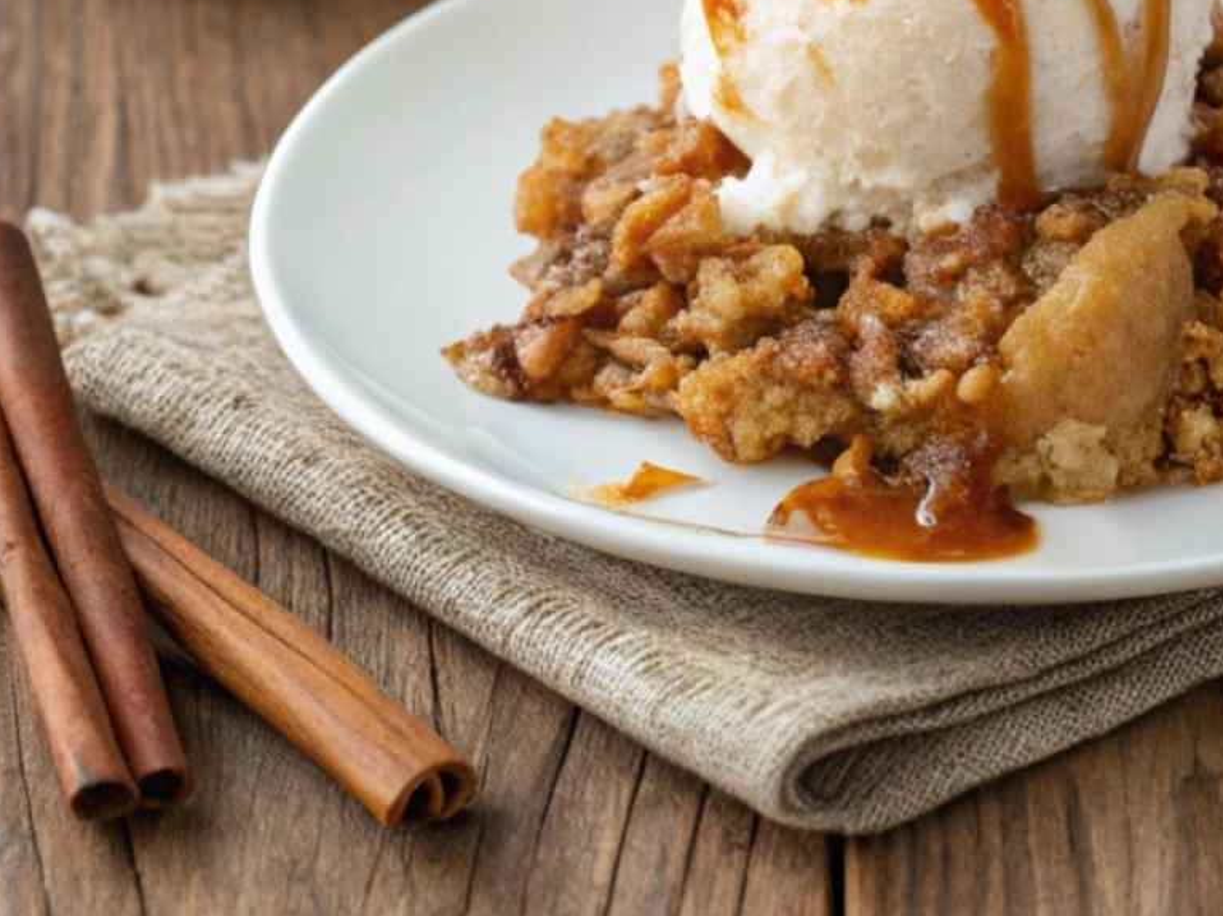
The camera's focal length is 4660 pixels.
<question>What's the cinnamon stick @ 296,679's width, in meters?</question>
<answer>around 0.012 meters</answer>
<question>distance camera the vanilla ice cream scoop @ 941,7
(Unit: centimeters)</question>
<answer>around 60.6 centimeters</answer>
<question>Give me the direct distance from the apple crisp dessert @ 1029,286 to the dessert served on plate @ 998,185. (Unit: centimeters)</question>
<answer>around 1.9 centimeters</answer>
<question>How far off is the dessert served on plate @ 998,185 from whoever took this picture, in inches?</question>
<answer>around 24.2 inches</answer>
